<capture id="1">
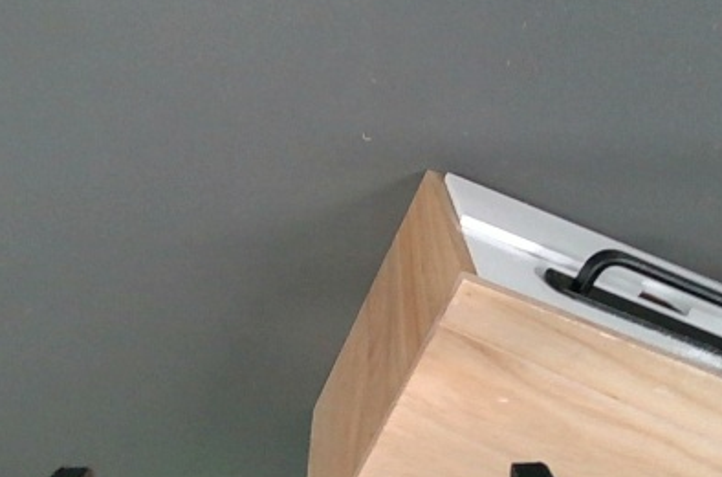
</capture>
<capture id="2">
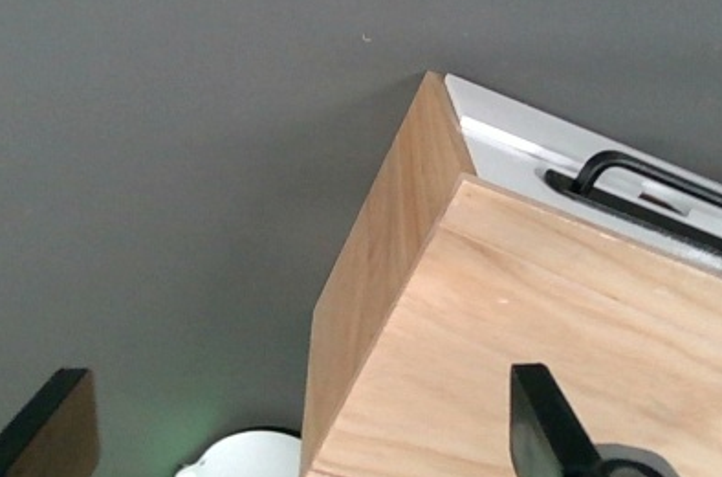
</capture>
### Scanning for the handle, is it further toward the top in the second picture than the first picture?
yes

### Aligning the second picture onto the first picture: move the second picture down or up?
down

